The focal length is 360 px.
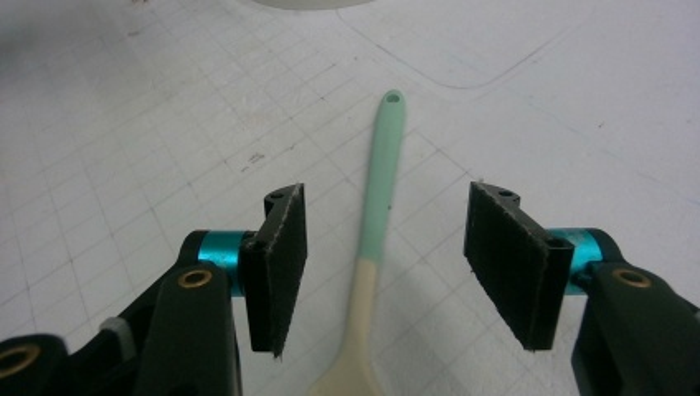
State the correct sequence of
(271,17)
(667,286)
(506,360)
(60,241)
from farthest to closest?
1. (271,17)
2. (60,241)
3. (506,360)
4. (667,286)

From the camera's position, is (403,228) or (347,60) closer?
(403,228)

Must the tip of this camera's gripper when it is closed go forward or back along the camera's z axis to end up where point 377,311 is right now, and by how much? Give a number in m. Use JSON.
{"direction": "forward", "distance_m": 0.042}

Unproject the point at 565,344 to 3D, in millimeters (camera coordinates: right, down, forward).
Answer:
(83, 57, 138)

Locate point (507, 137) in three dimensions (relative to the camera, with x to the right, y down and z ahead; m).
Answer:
(0.083, -0.032, 0.189)

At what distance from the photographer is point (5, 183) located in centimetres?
22.7

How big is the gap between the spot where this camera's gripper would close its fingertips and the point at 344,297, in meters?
0.061

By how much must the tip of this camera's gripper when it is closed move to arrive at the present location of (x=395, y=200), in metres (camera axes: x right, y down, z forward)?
(0.014, -0.005, 0.068)

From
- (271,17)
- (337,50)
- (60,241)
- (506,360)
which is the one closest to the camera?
(506,360)

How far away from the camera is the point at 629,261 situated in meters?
0.150

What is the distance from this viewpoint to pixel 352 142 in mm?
202

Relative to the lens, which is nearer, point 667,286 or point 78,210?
point 667,286

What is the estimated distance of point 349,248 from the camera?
17.1 cm

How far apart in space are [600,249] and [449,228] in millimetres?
94

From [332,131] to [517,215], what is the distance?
14.2 centimetres

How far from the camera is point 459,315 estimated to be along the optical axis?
14.9 centimetres

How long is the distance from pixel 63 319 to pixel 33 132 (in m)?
0.152

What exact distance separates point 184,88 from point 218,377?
245mm

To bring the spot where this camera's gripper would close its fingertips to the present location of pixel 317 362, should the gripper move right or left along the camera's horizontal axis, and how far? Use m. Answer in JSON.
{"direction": "left", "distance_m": 0.022}

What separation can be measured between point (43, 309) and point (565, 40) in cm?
32.7

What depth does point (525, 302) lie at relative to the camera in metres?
0.075

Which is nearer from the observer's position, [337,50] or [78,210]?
[78,210]

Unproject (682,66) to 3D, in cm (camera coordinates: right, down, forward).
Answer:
(18.3, -7.2, 19.7)

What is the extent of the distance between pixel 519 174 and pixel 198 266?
157 millimetres

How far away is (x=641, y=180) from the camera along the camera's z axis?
0.547 feet

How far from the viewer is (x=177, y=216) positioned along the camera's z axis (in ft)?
0.637

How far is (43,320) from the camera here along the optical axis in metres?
0.175
